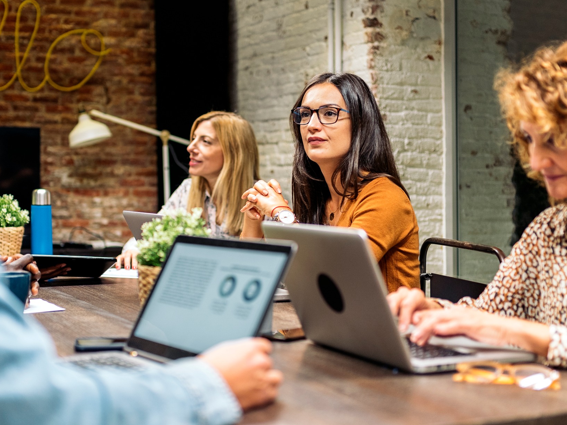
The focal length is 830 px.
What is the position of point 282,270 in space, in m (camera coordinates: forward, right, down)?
(1.17, 0.00, 0.08)

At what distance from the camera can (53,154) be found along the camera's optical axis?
5570 mm

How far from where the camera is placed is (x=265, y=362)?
1055 mm

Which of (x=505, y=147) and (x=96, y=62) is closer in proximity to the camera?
(x=505, y=147)

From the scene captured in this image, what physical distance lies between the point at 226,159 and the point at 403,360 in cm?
238

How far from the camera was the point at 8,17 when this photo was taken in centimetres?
545

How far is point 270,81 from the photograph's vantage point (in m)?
5.33

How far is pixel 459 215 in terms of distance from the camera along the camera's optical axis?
4616 mm

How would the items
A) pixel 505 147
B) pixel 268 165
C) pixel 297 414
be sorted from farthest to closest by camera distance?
pixel 268 165 → pixel 505 147 → pixel 297 414

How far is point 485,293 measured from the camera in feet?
5.76

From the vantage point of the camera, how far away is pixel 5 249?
2.43 meters

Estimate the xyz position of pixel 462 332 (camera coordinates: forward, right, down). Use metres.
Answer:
(1.38, 0.29, 0.20)

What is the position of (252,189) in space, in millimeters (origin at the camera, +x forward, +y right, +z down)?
(2558, -98, -71)

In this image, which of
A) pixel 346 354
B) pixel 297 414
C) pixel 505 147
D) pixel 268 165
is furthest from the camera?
pixel 268 165

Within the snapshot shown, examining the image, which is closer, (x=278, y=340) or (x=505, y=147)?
(x=278, y=340)

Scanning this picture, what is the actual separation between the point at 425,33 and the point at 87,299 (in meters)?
3.00

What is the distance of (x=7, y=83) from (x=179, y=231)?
13.9 feet

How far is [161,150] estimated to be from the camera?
5.80 m

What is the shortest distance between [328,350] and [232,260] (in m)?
0.29

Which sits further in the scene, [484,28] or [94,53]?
[94,53]

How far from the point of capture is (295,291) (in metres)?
1.51

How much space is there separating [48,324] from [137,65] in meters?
4.36

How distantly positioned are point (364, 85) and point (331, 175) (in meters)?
0.31
